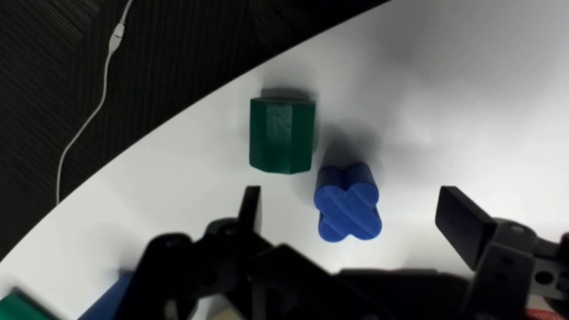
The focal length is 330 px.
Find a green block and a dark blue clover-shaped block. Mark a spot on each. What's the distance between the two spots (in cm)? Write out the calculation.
Green block: pixel (281, 120), depth ≈ 17.0 cm
Dark blue clover-shaped block: pixel (346, 194), depth ≈ 18.6 cm
Gap across the image ≈ 5.5 cm
Depth gap = 18.6 - 17.0 = 1.6 cm
Straight-line distance = √(gap across the image² + depth gap²) = √(5.5² + 1.6²) = 5.7 cm
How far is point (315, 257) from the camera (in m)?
0.24
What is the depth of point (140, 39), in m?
0.91
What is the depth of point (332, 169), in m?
0.21
